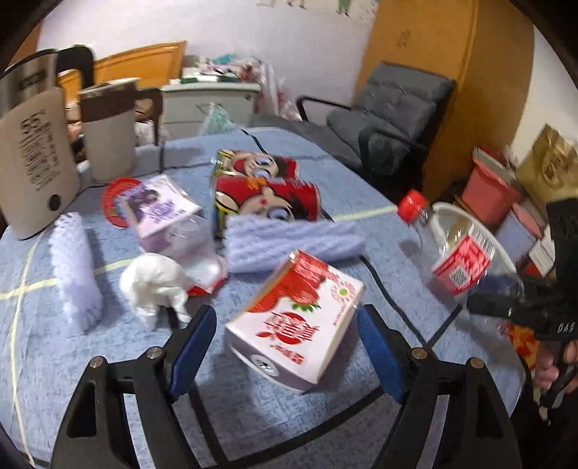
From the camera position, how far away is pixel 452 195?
74.0 centimetres

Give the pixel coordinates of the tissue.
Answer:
(155, 285)

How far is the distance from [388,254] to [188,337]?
0.642 feet

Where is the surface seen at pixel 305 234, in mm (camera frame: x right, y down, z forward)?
(15, -10, 163)

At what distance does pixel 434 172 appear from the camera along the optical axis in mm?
683

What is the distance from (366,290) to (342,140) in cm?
66.3

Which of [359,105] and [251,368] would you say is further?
[359,105]

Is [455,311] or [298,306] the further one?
[455,311]

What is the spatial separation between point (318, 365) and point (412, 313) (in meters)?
0.12

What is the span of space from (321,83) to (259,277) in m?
1.37

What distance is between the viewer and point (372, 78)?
66.7cm

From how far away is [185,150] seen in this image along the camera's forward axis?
11.64 inches

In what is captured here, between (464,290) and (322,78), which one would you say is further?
(322,78)

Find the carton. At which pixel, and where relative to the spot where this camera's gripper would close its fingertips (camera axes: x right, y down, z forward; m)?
(296, 318), offset (0.006, 0.000, -0.022)

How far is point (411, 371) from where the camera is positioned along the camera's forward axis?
0.06 m

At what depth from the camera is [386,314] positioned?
158mm

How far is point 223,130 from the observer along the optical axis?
74.8 cm

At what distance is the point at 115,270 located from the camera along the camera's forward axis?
136mm

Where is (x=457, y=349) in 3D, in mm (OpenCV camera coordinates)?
(153, 90, 138)

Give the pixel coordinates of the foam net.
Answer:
(289, 242)
